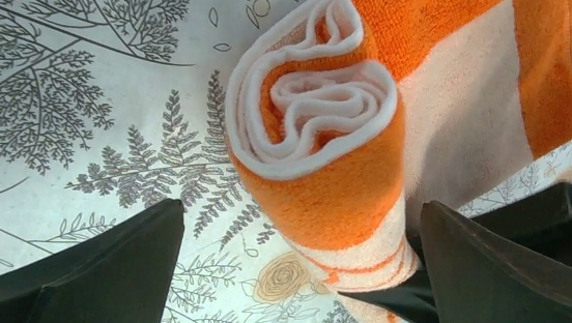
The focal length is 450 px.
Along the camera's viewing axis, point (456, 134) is 0.245 meters out.
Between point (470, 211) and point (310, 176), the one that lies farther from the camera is point (470, 211).
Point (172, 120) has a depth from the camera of 0.178 meters.
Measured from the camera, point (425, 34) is 0.191 meters away.
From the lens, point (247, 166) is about 0.159 meters away.
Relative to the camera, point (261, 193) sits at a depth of 0.162 meters.
